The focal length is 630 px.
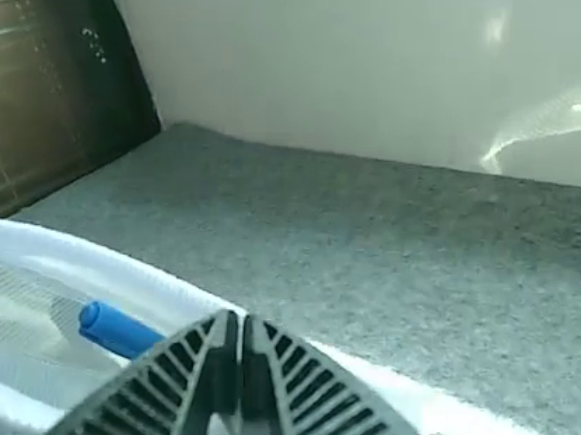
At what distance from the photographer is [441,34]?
0.465m

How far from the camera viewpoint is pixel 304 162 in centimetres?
59.2

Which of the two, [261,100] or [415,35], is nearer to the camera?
[415,35]

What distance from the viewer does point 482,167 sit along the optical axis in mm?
501

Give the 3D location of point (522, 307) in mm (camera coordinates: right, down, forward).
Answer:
(131, 51, 360)

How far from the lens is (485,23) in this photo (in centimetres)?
43.9

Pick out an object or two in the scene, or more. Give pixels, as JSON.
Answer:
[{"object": "blue pen", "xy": [116, 326]}, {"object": "pouch", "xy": [30, 305]}]

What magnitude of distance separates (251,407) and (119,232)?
18.09 inches

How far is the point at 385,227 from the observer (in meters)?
0.464

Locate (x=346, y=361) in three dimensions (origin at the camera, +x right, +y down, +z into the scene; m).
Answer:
(0.031, 0.080, 0.353)

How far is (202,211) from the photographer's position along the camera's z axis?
554 millimetres

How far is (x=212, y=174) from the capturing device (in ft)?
2.031

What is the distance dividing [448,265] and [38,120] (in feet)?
1.608

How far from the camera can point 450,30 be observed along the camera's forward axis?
0.458 metres

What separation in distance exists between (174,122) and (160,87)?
0.146ft

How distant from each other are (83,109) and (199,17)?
19.2 cm

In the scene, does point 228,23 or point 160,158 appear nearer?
point 228,23

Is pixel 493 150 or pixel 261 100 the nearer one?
pixel 493 150
